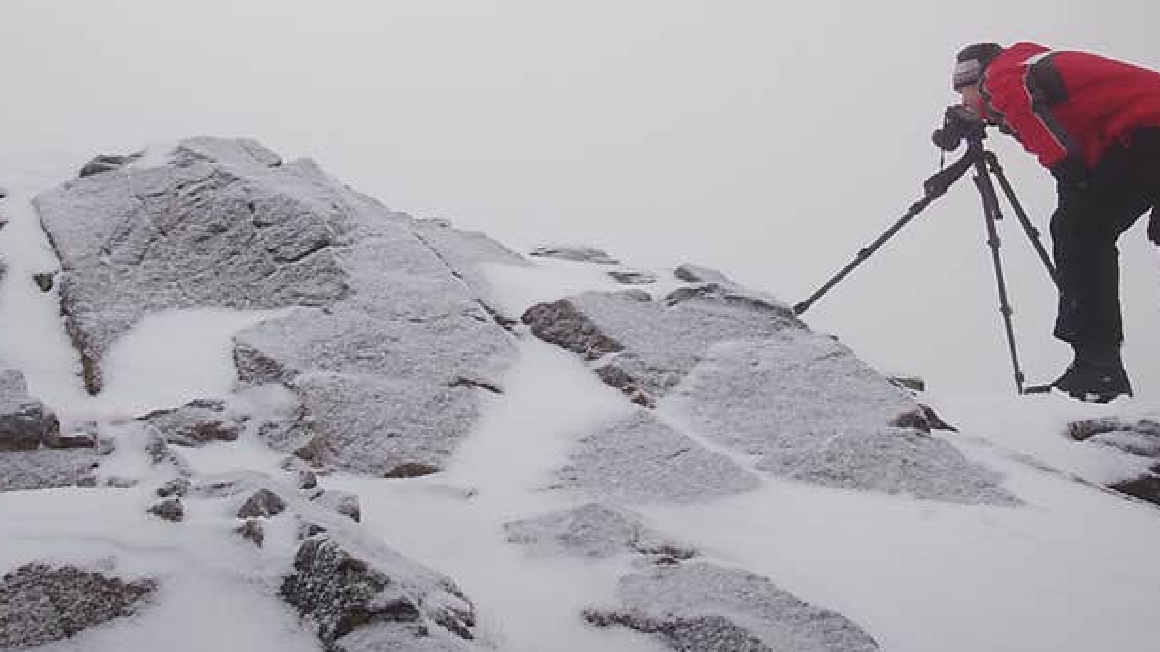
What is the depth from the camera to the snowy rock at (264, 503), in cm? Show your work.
Edges: (238, 507), (286, 505)
Physical size across the line of sight ≈ 16.5 cm
Size in the image = √((286 - 238)² + (507 - 505)²) = 48 px
Focal length ≈ 980 px
Distance from the camera = focal length · physical size / size in the image = 980 · 16.5 / 48 = 336.9 cm
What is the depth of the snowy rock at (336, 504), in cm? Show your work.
Edges: (311, 498), (361, 517)
Physical size across the line of sight ≈ 20.7 cm
Size in the image = √((361 - 311)² + (517 - 498)²) = 53 px
Distance from the camera = focal length · physical size / size in the image = 980 · 20.7 / 53 = 382.8 cm
